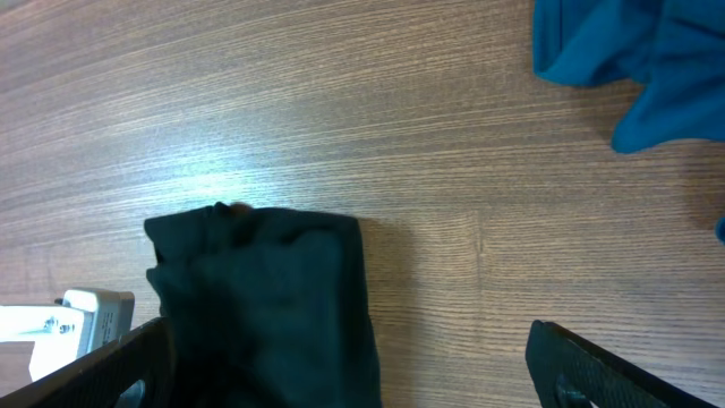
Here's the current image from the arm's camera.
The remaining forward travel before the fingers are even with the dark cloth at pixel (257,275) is 156 millimeters.
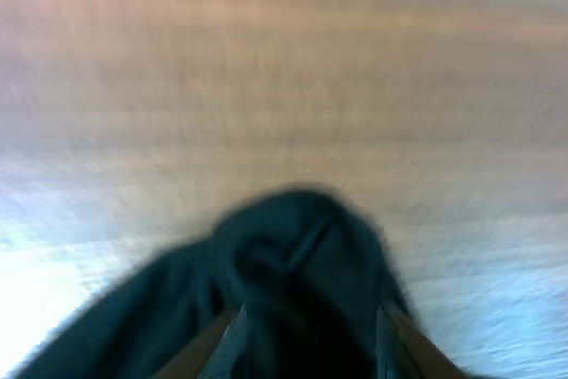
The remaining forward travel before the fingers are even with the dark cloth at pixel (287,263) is 50 millimeters.
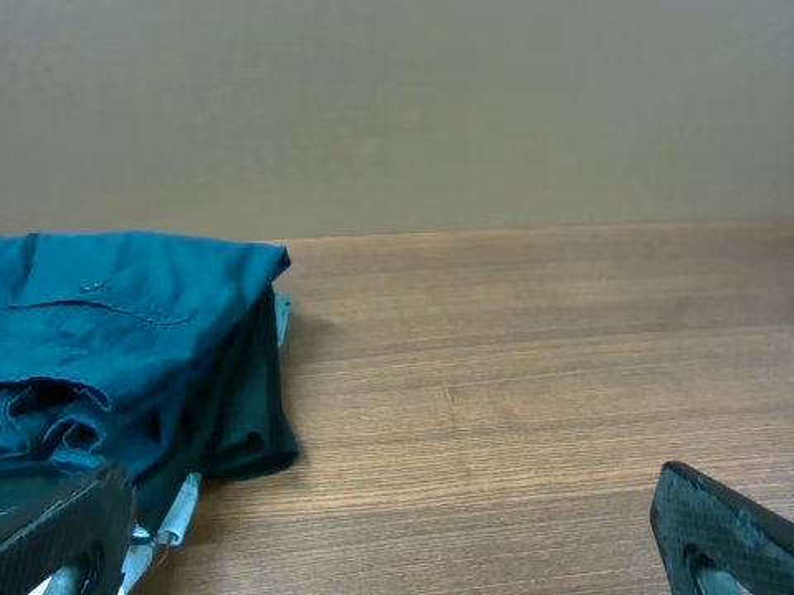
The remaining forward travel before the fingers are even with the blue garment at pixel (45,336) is 177 millimeters.
